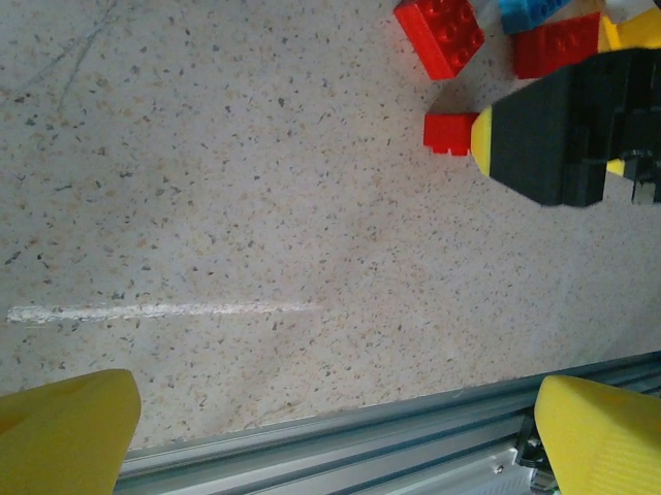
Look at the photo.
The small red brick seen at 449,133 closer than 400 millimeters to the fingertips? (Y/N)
Y

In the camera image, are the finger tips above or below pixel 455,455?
above

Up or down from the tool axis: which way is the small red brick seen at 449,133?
up

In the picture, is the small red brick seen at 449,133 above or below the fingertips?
above

